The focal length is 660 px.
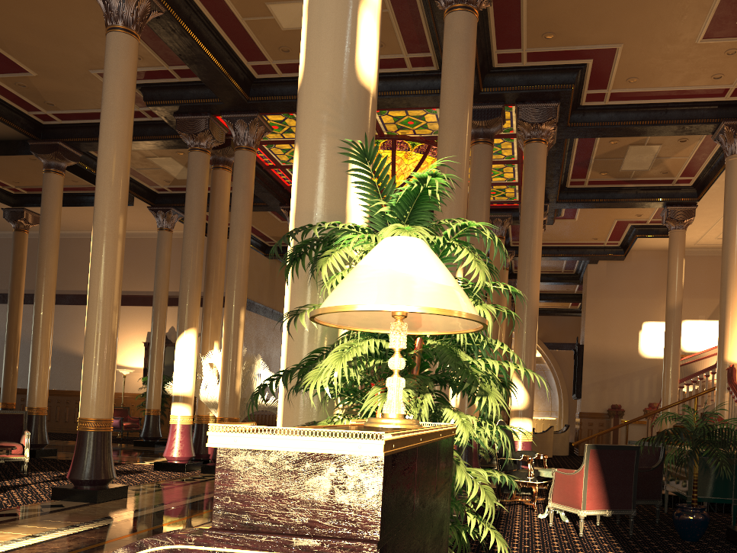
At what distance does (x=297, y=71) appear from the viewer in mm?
10796

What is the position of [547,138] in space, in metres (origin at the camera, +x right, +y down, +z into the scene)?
(2.74, -2.10, 10.56)

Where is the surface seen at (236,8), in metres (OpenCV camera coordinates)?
(-1.71, -3.35, 9.35)

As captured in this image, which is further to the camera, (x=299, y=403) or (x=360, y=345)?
(x=299, y=403)

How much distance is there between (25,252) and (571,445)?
20.3 m

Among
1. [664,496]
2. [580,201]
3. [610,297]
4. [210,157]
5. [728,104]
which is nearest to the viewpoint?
[664,496]

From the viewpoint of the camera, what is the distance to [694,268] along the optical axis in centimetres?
1939

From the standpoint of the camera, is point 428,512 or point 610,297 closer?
point 428,512

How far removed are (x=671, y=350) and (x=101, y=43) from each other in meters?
12.1

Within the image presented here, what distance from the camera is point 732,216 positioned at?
10.3m

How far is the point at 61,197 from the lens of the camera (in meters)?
13.5

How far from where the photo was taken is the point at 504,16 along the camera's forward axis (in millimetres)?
9003

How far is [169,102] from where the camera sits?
11.6 meters

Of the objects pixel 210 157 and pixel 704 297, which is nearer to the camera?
pixel 210 157

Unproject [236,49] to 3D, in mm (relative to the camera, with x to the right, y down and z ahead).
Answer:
(-1899, -3164, 10297)

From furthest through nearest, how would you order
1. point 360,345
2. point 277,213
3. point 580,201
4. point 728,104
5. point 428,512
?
point 277,213 → point 580,201 → point 728,104 → point 360,345 → point 428,512

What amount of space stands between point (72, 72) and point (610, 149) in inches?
364

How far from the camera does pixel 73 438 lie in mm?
18461

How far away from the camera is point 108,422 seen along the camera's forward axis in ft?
24.9

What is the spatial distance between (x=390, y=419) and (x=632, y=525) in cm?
574

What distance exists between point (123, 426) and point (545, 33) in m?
14.8

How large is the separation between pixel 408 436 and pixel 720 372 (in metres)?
10.5

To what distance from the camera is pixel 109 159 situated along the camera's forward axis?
8.07 m
